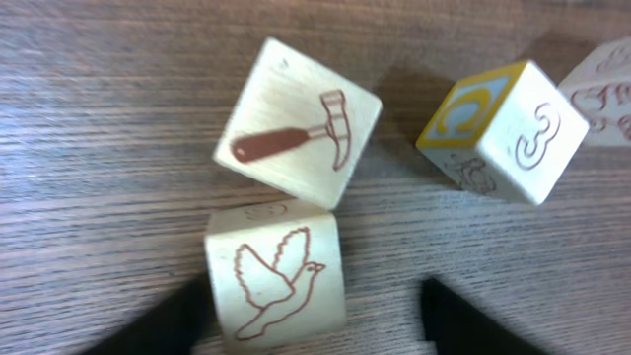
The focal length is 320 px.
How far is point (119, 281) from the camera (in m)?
0.095
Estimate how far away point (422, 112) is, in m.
0.115
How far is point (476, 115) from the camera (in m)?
0.091
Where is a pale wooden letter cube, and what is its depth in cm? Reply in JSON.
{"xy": [306, 114], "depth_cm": 7.4}
